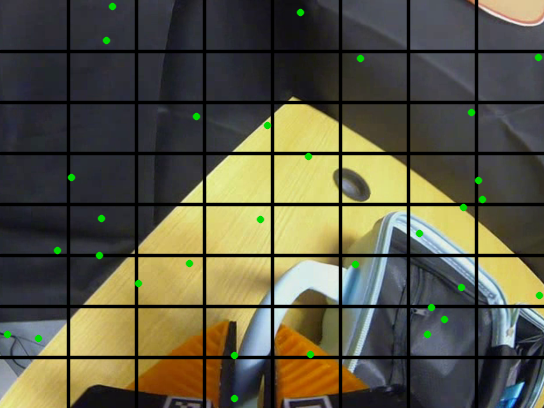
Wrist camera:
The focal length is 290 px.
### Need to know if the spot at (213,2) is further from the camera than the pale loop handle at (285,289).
Yep

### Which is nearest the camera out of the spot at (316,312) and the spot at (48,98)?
The spot at (316,312)

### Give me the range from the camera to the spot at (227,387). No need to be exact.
3 inches

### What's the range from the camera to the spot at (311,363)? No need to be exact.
4 inches

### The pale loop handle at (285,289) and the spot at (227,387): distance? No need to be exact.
3 inches

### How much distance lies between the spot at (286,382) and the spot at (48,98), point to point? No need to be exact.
19 inches

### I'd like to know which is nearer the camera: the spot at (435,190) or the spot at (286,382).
The spot at (286,382)

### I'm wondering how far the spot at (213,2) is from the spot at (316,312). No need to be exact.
18 inches

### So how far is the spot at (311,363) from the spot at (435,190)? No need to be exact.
17 inches

